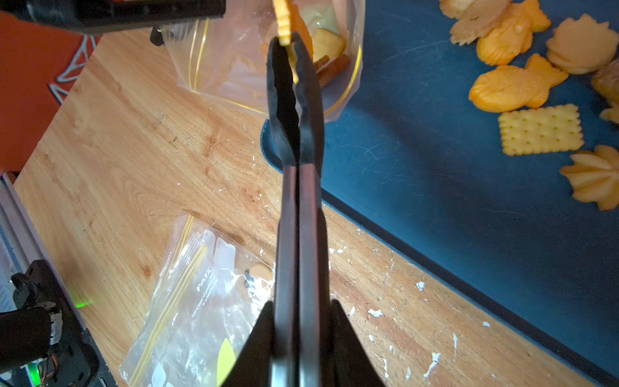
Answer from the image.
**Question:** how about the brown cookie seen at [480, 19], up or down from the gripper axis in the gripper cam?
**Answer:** Up

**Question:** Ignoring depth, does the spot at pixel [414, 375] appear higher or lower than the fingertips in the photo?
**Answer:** Lower

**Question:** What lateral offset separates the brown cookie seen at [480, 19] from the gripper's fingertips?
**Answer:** Right 14.5 centimetres

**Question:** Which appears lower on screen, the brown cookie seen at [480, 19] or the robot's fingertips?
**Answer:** The robot's fingertips

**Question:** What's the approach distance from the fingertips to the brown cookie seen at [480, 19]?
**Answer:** 15.7 centimetres

